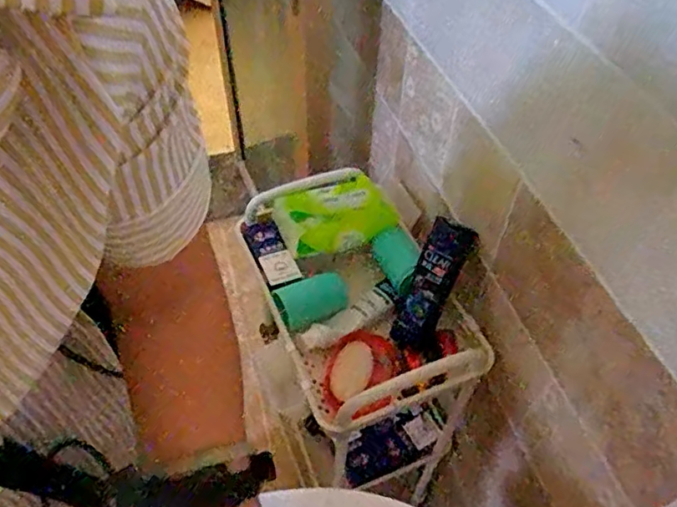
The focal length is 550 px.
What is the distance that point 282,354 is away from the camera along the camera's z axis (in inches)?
28.23

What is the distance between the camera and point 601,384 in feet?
1.765

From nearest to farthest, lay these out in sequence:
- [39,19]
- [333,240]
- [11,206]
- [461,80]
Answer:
[39,19] < [11,206] < [461,80] < [333,240]

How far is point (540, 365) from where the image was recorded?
0.623m

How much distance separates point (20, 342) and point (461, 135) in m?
0.562

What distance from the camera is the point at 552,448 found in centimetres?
61.9

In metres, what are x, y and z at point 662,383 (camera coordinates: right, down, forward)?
(0.267, 0.108, 0.456)

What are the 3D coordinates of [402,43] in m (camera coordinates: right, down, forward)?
(0.091, -0.301, 0.792)

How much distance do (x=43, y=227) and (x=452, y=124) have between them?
565mm

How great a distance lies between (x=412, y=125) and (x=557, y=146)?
34.9 cm

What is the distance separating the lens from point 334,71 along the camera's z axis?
1.004m

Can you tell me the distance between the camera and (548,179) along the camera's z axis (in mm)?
547

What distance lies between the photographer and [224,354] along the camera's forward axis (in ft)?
1.364

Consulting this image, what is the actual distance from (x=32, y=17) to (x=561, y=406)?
1.946 feet

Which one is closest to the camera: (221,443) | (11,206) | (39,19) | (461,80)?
(39,19)

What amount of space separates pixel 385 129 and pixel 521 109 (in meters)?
0.402

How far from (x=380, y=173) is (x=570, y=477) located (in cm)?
59.0

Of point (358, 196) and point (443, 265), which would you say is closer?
point (443, 265)

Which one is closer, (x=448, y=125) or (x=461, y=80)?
(x=461, y=80)

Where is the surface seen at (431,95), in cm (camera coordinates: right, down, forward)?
(12.6, -21.4, 75.0)

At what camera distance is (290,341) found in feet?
2.353

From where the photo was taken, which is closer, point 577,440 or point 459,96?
point 577,440

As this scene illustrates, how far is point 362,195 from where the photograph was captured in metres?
0.803
